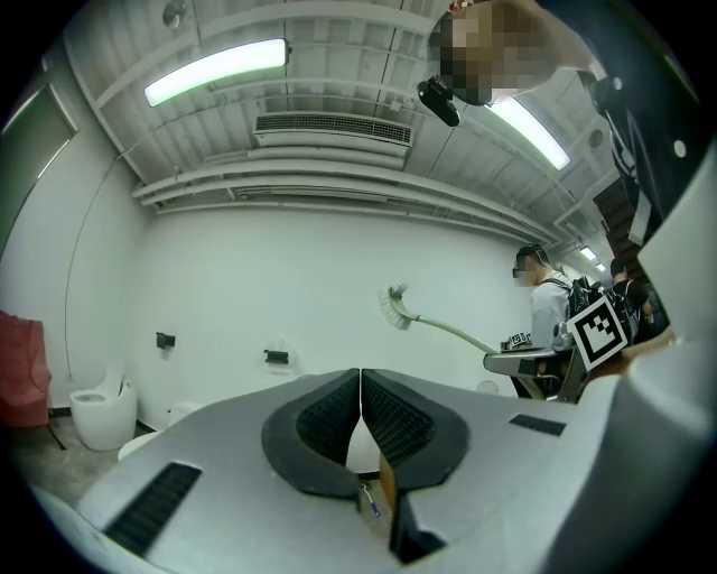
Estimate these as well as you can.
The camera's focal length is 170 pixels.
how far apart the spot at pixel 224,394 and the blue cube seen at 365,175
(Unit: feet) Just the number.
No blue cube in view
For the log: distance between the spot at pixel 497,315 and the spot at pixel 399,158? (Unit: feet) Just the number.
6.5
